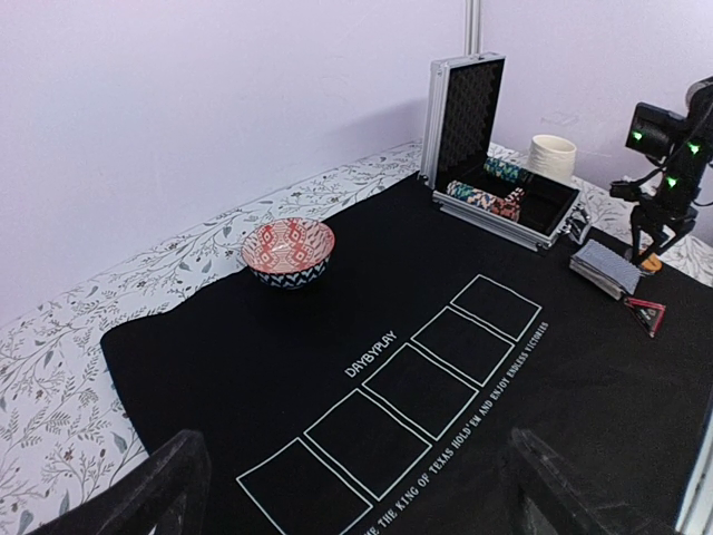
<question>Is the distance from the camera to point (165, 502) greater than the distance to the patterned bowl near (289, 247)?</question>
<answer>No</answer>
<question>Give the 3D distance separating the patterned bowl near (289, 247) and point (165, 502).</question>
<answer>The distance is about 45.4 centimeters.</answer>
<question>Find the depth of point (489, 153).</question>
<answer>Depth: 80.1 centimeters.</answer>
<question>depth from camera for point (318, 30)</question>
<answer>Somewhere near 57.4 centimeters.</answer>
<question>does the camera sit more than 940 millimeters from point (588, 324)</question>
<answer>No</answer>
